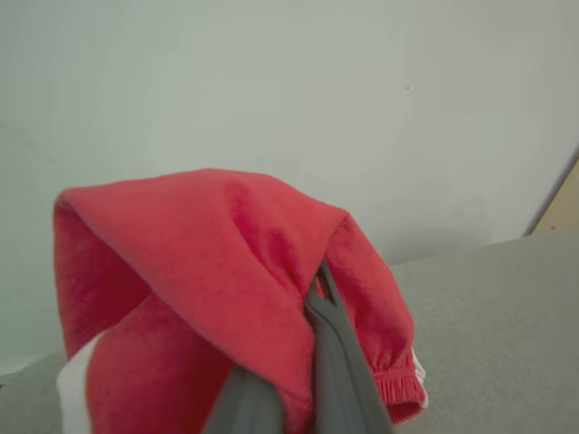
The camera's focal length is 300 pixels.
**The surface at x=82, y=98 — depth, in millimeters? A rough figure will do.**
319

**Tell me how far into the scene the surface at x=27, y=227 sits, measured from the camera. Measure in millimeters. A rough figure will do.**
353

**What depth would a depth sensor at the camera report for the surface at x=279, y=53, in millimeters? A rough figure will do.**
367

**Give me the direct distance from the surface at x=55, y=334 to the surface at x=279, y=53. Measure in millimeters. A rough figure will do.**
502

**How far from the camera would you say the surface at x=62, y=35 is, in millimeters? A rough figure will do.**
290

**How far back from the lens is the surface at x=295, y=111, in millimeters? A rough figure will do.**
407

